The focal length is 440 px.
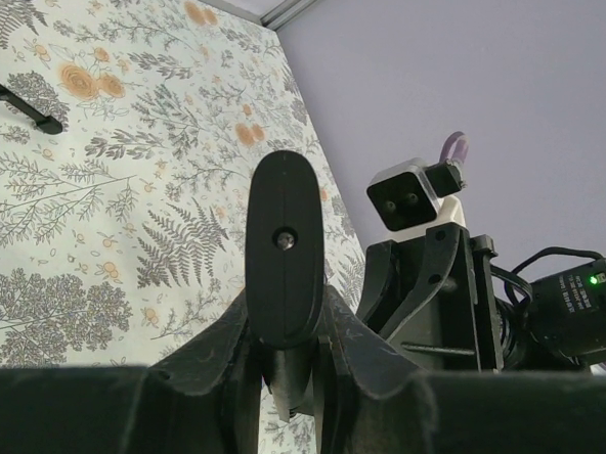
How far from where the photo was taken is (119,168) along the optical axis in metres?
0.460

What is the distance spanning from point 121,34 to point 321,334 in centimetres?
55.5

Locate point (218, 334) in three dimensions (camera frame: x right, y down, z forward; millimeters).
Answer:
(-18, 23, 94)

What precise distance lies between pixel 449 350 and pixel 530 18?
26.93 inches

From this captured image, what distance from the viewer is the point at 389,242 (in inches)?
11.61

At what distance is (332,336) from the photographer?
94mm

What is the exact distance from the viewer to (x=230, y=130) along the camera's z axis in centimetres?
64.8

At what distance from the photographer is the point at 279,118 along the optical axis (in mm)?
786

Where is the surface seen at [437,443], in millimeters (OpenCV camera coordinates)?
(9, 15, 30)

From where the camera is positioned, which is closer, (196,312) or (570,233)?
(196,312)

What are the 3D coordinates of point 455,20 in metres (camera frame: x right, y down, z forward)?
(0.261, -0.354, 0.763)

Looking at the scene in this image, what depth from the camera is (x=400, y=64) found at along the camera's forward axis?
2.682 ft

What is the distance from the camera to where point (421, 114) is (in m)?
0.813

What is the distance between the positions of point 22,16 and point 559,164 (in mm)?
759

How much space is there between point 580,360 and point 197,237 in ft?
1.285

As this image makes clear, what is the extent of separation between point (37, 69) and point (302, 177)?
0.446 m

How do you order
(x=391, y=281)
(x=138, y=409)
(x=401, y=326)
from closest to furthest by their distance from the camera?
(x=138, y=409)
(x=401, y=326)
(x=391, y=281)

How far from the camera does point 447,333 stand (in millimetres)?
244

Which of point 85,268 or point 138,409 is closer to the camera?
point 138,409

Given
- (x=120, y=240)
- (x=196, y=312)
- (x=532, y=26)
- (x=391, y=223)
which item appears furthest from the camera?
(x=532, y=26)

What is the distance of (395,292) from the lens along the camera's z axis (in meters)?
0.274

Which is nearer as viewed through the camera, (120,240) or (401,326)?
(401,326)

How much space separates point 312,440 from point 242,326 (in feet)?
1.720
